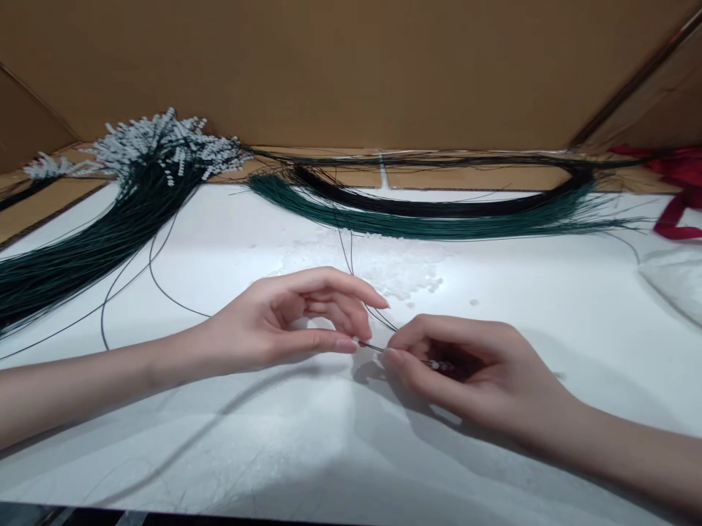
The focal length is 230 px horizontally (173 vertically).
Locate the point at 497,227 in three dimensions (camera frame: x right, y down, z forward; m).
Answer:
(0.173, -0.056, 0.287)

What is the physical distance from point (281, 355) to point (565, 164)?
0.56m

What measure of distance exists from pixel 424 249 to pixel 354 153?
0.31 metres

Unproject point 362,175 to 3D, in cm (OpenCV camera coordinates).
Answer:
(1.8, -18.5, 37.2)

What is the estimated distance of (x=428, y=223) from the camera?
283 mm

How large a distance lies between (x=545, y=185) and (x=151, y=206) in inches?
21.55

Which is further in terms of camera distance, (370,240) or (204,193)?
(204,193)

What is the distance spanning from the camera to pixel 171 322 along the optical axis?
0.591 ft

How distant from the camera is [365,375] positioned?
0.539 feet

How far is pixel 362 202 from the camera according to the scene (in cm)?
32.0

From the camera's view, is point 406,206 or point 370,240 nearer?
point 370,240

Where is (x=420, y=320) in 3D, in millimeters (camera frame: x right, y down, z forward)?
(41, 46, 140)

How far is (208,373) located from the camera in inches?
4.94

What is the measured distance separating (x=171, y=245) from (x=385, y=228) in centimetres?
24.7

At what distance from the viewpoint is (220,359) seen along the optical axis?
0.393 ft

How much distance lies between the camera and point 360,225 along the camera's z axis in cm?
27.9

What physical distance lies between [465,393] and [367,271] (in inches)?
5.64

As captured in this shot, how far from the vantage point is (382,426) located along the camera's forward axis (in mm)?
144

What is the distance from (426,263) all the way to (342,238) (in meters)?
0.10

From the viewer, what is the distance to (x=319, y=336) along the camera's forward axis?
0.14m
